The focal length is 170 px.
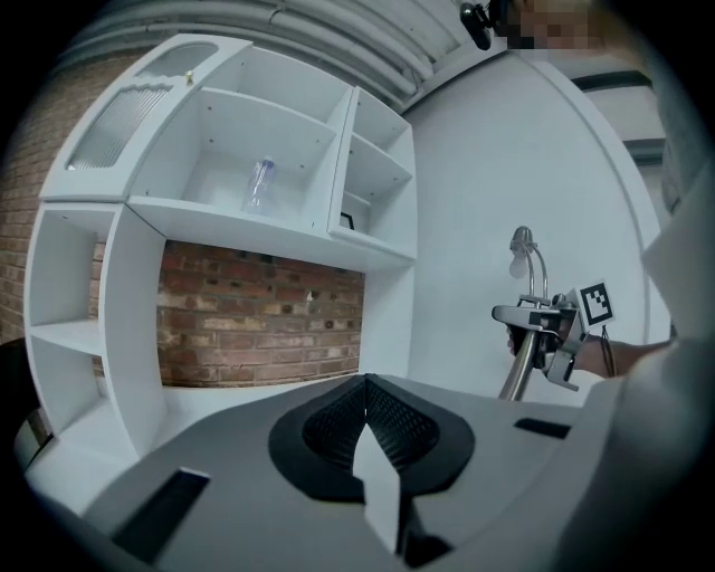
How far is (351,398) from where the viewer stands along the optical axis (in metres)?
0.086

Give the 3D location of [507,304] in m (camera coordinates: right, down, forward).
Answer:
(0.543, 0.062, 0.502)

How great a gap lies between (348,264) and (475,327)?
56.2cm

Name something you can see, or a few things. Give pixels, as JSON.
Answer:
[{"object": "lamp", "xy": [521, 366]}]

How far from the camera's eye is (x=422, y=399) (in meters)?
0.072

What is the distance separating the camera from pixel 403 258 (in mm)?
478

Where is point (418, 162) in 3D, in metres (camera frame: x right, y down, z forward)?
(0.371, -0.797, 0.896)

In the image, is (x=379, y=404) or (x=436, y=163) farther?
(x=436, y=163)

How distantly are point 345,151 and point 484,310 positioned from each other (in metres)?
0.713

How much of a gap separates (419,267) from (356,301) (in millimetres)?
385

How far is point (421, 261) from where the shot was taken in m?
0.849

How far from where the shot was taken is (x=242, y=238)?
0.341 metres

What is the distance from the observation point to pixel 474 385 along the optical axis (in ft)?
1.814

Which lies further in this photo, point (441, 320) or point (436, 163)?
point (436, 163)

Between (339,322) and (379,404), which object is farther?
(339,322)

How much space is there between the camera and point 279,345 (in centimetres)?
55.1

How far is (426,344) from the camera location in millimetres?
775

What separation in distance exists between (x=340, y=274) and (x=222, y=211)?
504 mm
